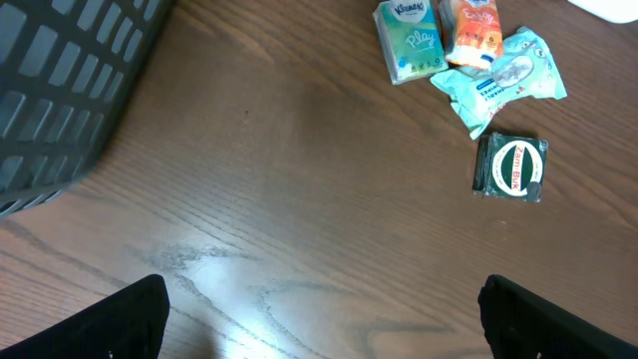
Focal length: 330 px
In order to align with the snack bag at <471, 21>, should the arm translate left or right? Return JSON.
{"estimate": "right"}
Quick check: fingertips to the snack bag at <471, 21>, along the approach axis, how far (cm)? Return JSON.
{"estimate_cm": 25.1}
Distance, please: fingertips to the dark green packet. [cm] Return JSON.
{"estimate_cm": 30.1}
